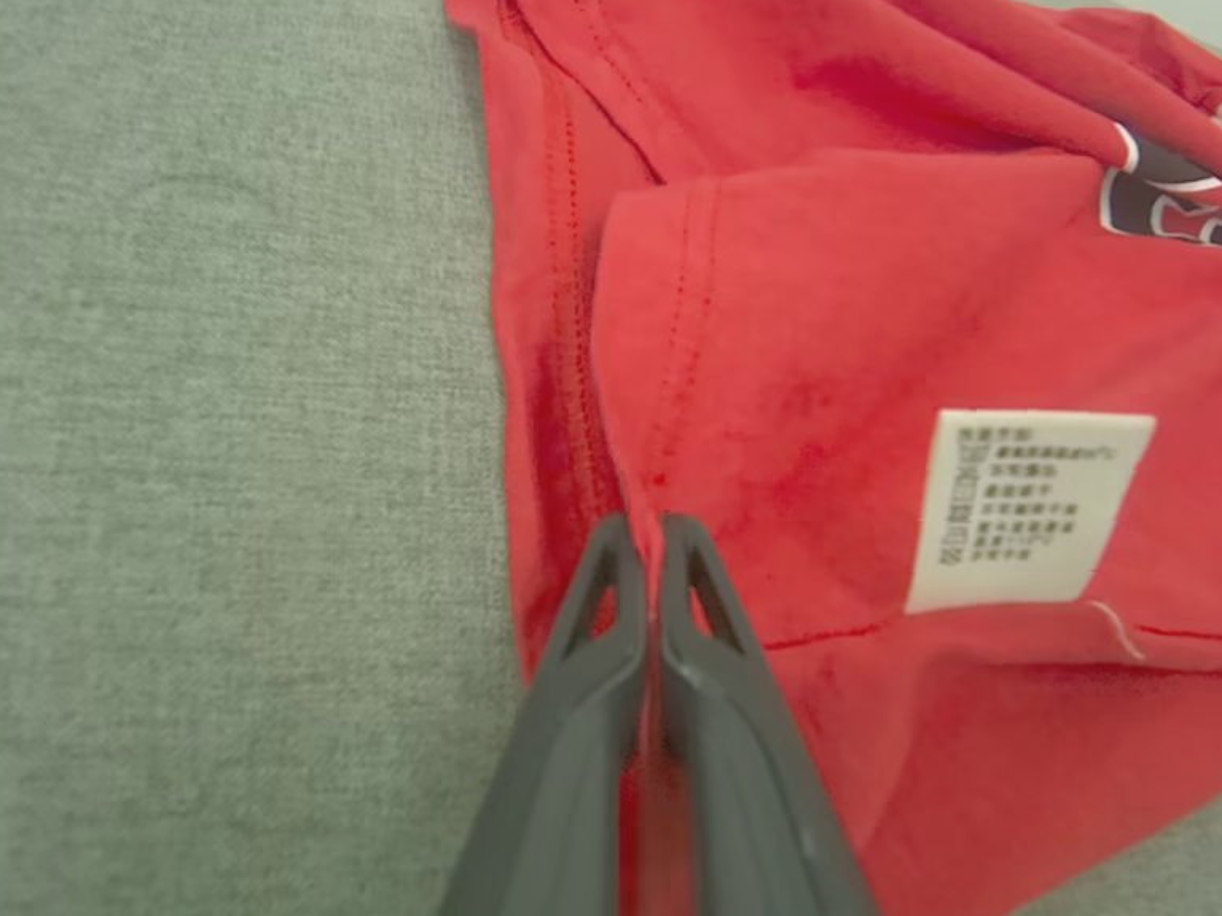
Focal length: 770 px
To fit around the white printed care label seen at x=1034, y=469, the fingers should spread three centimetres.
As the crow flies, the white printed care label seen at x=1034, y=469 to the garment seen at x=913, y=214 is seven centimetres.
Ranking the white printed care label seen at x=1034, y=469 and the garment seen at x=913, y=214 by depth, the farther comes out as the garment.
